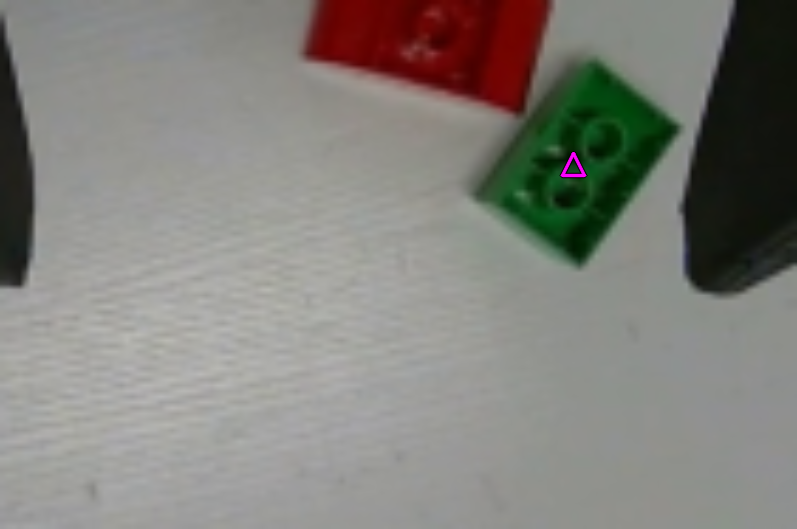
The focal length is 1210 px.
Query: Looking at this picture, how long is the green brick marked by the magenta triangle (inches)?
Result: 2.0 inches.
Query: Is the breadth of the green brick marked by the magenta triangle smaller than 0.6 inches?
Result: No.
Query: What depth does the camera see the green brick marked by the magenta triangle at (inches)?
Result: 13.2 inches.
